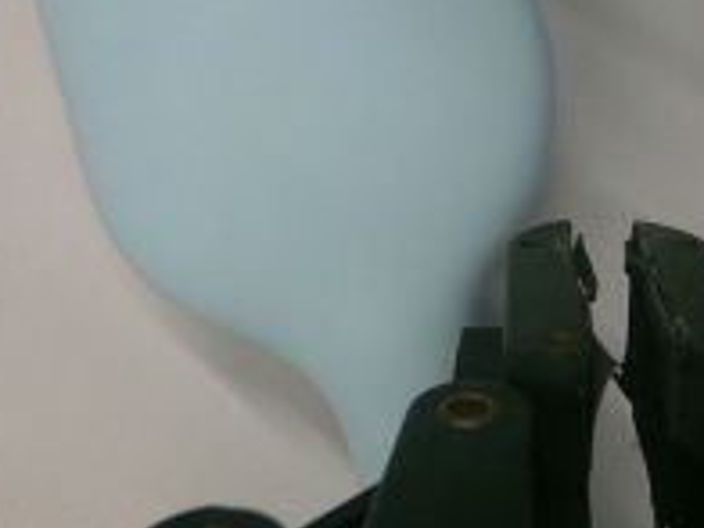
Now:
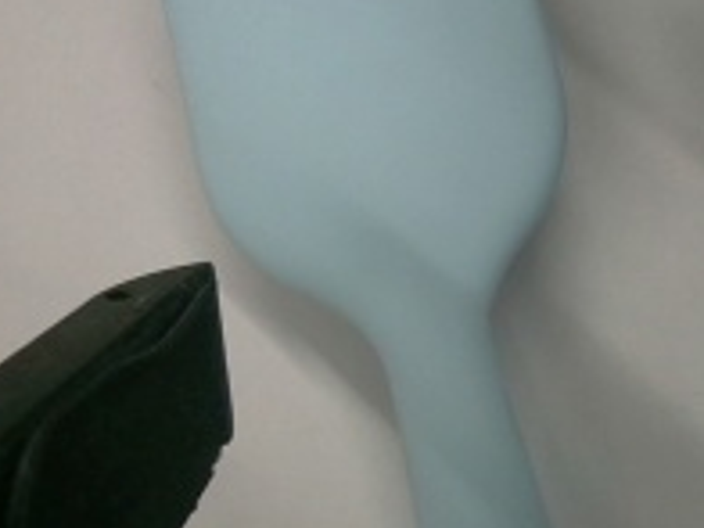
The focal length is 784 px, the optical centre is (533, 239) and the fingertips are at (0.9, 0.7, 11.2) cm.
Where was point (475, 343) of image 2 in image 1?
[442, 365]
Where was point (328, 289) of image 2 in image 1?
[252, 321]
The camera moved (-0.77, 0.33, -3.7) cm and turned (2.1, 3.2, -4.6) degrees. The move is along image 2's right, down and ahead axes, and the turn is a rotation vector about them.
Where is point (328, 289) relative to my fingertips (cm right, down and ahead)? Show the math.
Same point in image 1: (252, 321)
Lens distortion: small
With the camera's turn undone = (252, 321) rotated by (-2.1, -3.2, 4.6) degrees = (193, 327)
Parallax in x = 193 - 328 = -135 px
Pixels from centre = 193 - 533 = -340 px
Depth = (focal length * move right - pixels from centre * move ahead) / parallax = (784 * (-0.77) - (-340) * (-3.7)) / (-135) = (-603.68 - 1258) / (-135) = -1861.68 / (-135) = 13.8 cm
Right of the camera = (x - centre x) * depth / focal length = (328 - 533) * 13.8 / 784 = -3.6 cm
Down from the camera = (y - centre y) * depth / focal length = (289 - 239) * 13.8 / 784 = 0.9 cm
From the fingertips = (right, down, depth) - fingertips = (-3.6, 0.9, 13.8) - (0.9, 0.7, 11.2) = (-4.5, 0.2, 2.6) cm
Between the fingers? no
